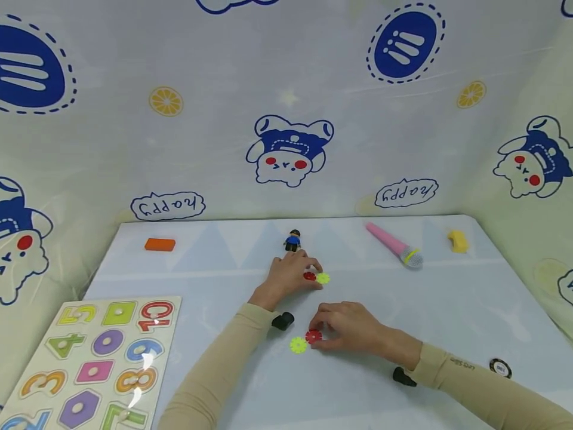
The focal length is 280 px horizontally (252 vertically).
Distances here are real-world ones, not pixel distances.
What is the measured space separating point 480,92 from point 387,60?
226 millimetres

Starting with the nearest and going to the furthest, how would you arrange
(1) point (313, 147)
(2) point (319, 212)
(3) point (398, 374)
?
(3) point (398, 374), (1) point (313, 147), (2) point (319, 212)

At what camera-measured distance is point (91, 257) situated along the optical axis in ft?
2.240

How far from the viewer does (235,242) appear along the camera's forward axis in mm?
723

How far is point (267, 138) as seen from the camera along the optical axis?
24.49 inches

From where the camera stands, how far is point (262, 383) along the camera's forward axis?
1.646ft

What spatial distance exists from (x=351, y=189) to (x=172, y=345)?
1.808ft

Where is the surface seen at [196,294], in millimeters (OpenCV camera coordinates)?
(-188, 187, 613)

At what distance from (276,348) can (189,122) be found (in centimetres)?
52.5

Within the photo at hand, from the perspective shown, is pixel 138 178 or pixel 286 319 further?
pixel 138 178

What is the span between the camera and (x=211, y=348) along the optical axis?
430mm

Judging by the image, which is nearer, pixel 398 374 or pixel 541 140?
pixel 398 374

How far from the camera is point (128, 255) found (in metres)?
0.679

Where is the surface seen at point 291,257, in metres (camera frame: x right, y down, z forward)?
(0.012, 0.104, 0.622)

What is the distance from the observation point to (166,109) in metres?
0.570

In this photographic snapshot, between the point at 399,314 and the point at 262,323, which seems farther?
the point at 399,314

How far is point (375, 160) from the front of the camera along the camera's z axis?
2.217 ft

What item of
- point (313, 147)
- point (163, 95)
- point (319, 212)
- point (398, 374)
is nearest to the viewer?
point (398, 374)

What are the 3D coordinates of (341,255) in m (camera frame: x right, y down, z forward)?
(0.138, 0.112, 0.693)

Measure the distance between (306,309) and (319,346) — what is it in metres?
0.084

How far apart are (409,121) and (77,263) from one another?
2.648ft

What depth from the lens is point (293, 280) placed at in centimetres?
55.3

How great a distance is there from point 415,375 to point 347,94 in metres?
0.574
